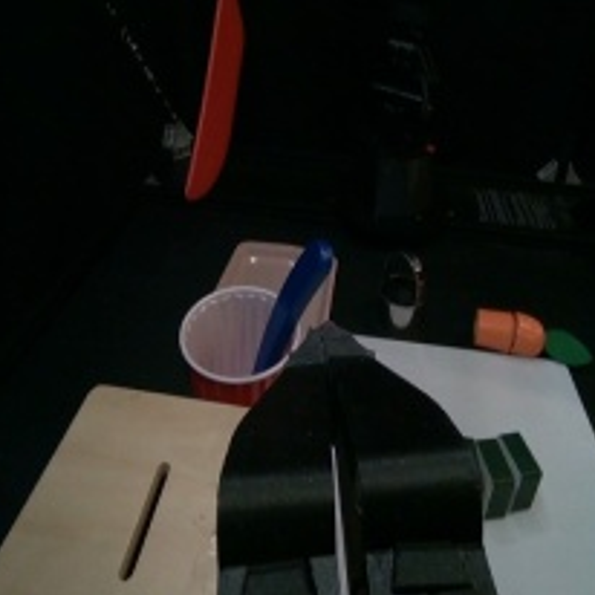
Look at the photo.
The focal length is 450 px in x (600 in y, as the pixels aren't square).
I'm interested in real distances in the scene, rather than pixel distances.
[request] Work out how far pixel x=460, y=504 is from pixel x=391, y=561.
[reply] About 1.3cm apart.
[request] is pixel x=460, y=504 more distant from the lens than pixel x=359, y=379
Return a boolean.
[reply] false
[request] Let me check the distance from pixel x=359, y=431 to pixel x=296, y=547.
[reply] About 2.3cm, straight-line.
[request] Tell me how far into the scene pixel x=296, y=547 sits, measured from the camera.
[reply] Roughly 7.3cm.
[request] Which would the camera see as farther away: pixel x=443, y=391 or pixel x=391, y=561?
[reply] Pixel x=443, y=391, I'd say.
